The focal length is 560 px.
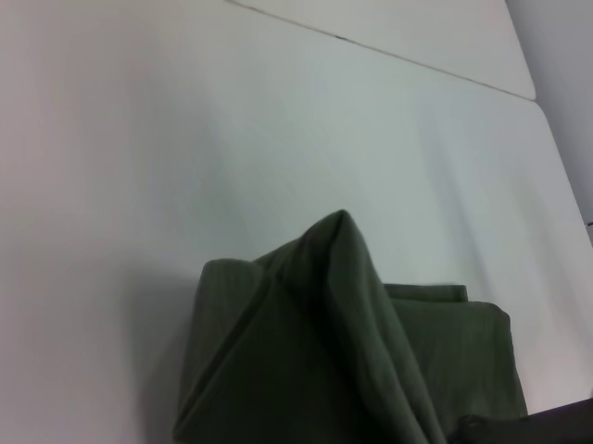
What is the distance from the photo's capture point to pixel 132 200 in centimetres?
32.9

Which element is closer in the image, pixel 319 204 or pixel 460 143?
pixel 319 204

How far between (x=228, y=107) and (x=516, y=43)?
0.639m

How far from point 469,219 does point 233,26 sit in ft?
1.041

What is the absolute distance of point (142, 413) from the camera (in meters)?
0.295

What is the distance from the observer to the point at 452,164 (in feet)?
2.001

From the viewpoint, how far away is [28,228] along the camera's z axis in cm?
28.5

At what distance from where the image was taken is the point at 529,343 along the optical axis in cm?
59.9

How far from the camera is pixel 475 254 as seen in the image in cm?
58.1

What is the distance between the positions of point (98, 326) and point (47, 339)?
2.6 centimetres

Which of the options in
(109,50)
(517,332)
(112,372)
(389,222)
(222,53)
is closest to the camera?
(112,372)

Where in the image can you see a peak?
(338, 227)

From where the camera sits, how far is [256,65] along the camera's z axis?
441mm

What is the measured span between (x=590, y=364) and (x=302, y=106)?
497 mm

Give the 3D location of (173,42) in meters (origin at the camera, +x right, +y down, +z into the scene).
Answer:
(-0.080, -0.126, 0.389)

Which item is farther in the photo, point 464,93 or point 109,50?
point 464,93

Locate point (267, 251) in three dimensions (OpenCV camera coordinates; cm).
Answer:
(-1.6, 1.8, 38.6)

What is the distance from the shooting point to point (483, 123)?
2.289ft
